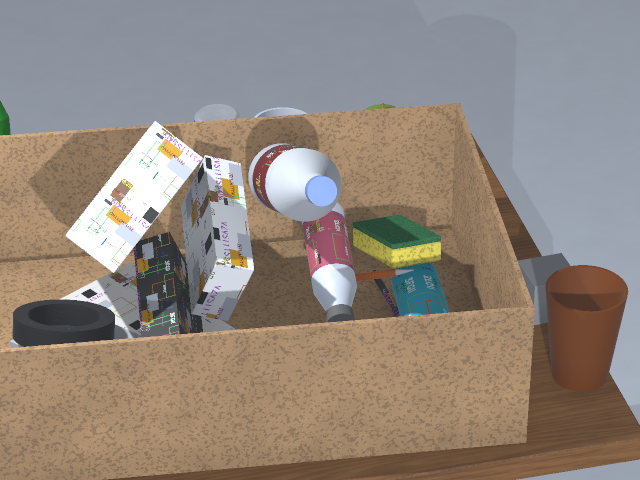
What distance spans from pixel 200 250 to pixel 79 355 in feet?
0.847

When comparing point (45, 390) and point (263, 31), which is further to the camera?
point (263, 31)

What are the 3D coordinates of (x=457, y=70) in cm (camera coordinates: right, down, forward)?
(28.2, -34.8, 453.9)

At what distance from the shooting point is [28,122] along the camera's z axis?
437.1 cm

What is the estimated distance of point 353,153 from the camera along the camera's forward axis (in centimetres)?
252.0

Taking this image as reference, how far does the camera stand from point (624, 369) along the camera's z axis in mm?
3710

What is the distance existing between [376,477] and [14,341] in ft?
1.342

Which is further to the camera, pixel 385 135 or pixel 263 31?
pixel 263 31

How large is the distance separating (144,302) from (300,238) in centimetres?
33.0

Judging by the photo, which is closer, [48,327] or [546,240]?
[48,327]

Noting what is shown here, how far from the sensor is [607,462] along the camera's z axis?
7.509 ft

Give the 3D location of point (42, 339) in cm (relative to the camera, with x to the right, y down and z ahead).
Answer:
(-28.3, 10.1, 225.3)

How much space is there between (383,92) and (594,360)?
2196 mm

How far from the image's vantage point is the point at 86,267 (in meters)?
2.532

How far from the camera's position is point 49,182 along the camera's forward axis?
2488mm

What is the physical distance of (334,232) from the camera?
7.963 feet

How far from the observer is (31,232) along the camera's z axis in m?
2.522
